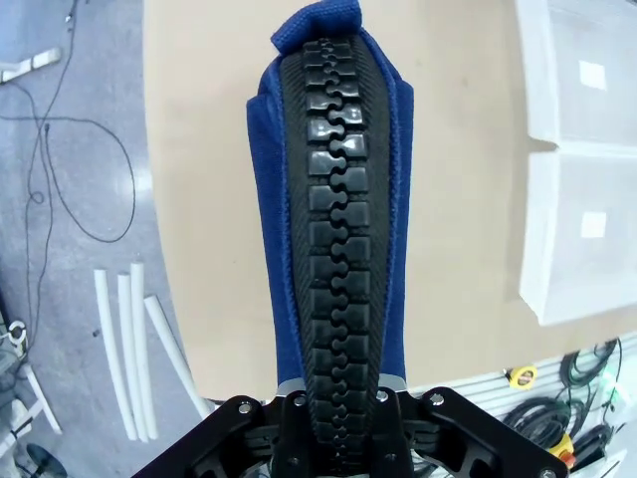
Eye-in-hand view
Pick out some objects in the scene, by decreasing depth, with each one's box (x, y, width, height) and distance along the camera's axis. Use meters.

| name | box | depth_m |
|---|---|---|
| white tube | [24, 363, 38, 71] | 1.472 |
| white tube | [144, 296, 67, 123] | 1.389 |
| white tube | [117, 274, 31, 168] | 1.353 |
| white tube | [94, 270, 43, 170] | 1.347 |
| white tube | [130, 263, 28, 176] | 1.342 |
| black cable | [0, 0, 136, 391] | 1.171 |
| black cable | [573, 424, 40, 40] | 0.722 |
| black cable | [567, 398, 24, 40] | 0.687 |
| black cable | [503, 397, 68, 52] | 0.684 |
| black cable | [559, 340, 58, 49] | 0.651 |
| yellow tape measure | [506, 365, 31, 25] | 0.609 |

